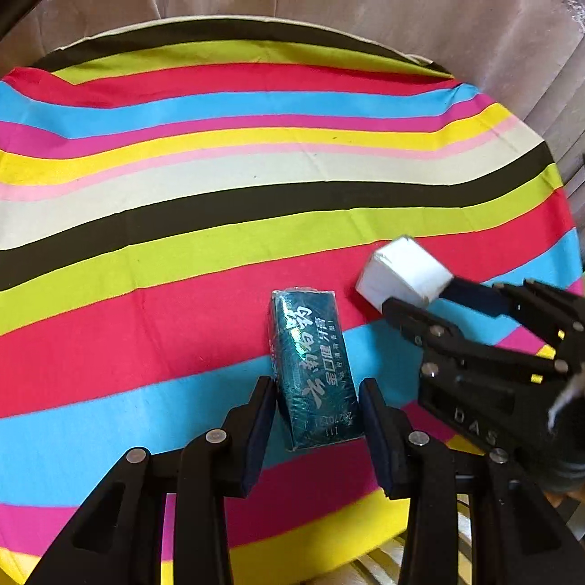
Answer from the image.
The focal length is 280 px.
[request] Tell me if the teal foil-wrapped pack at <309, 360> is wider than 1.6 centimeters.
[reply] Yes.
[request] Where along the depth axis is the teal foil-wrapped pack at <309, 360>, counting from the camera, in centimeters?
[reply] 10.7 centimeters or so.
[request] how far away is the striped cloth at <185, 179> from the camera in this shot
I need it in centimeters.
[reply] 22.0 centimeters, roughly.
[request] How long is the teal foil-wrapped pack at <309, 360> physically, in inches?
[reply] It's about 2.6 inches long.
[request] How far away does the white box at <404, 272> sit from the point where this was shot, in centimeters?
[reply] About 15.1 centimeters.
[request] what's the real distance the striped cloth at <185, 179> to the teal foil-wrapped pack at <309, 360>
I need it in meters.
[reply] Approximately 0.218 meters.
